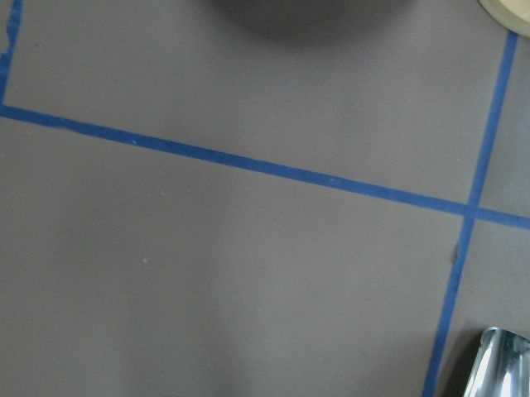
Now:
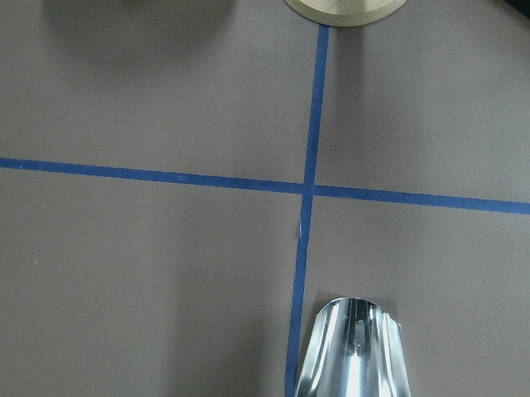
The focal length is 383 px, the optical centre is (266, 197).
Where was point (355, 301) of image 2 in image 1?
[508, 333]
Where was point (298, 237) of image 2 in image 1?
[453, 261]
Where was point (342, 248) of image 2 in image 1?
[496, 277]
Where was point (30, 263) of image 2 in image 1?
[139, 260]
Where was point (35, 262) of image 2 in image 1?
[146, 259]
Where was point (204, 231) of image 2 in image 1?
[352, 244]
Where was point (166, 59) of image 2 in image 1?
[329, 36]
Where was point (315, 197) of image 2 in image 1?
[477, 220]
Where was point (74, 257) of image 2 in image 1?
[196, 258]
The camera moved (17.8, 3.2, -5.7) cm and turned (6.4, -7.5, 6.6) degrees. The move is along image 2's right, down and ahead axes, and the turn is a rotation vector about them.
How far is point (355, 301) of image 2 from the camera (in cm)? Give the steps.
Same point in image 1: (508, 333)
Lens distortion: small
Corrected for the turn = (508, 333) rotated by (-6.4, 7.5, -6.6) degrees = (619, 364)
Disparity in x = 619 - 355 = 264 px
Pixels from centre = 619 - 266 = 353 px
Depth = (focal length * move right - pixels from centre * move ahead) / disparity = (383 * 17.8 - 353 * (-5.7)) / 264 = (6817.4 - (-2012.1)) / 264 = 8829.5 / 264 = 33.4 cm
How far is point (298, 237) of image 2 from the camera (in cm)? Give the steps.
Same point in image 1: (453, 261)
Lens distortion: small
Corrected for the turn = (453, 261) rotated by (-6.4, 7.5, -6.6) degrees = (535, 285)
Disparity in x = 535 - 298 = 237 px
Pixels from centre = 535 - 266 = 269 px
Depth = (focal length * move right - pixels from centre * move ahead) / disparity = (383 * 17.8 - 269 * (-5.7)) / 237 = (6817.4 - (-1533.3)) / 237 = 8350.7 / 237 = 35.2 cm
